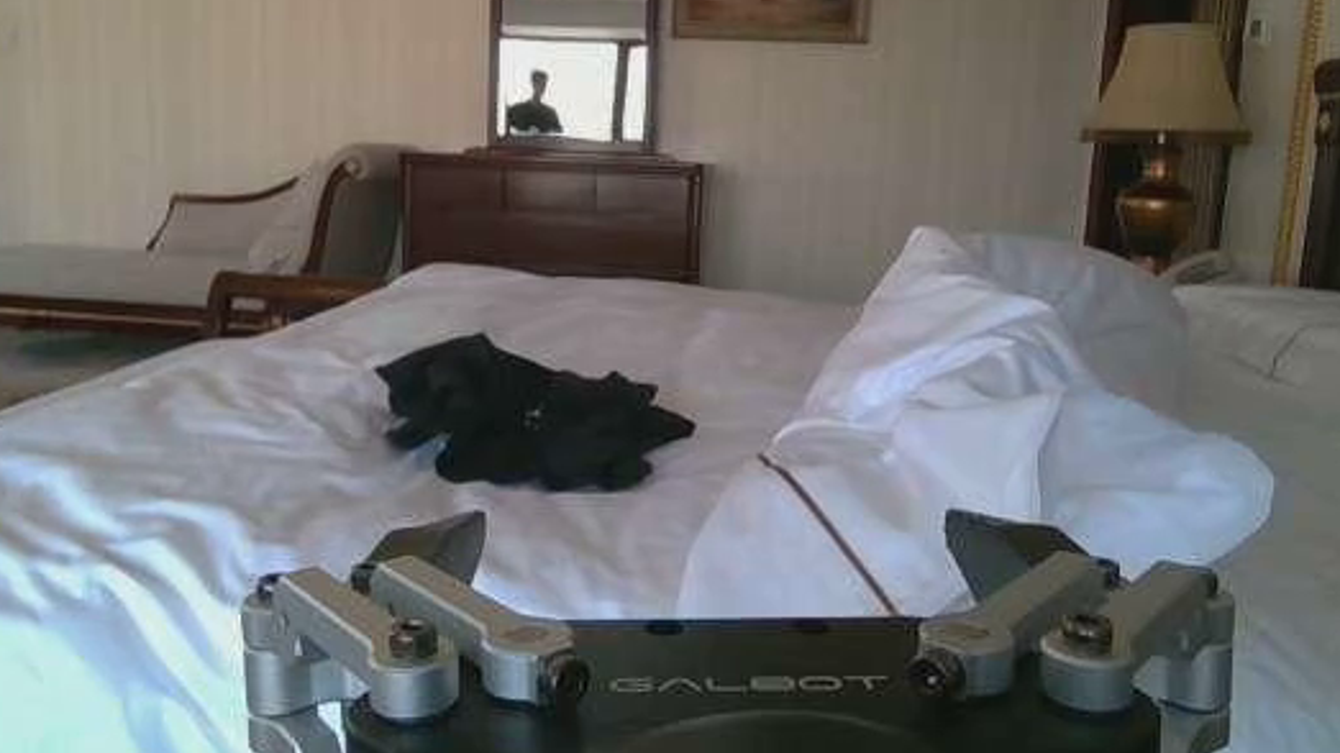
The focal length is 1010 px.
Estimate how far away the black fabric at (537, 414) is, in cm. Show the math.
Physical span ≈ 31.7 cm
Edges: (390, 400), (693, 430)
Apparent span = sqrt((693 - 390)^2 + (430 - 400)^2) = 304 px
Depth = focal length * physical span / apparent span = 1010 * 31.7 / 304 = 105.3 cm
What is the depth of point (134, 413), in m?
1.050
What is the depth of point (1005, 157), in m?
4.060
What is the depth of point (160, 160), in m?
4.323
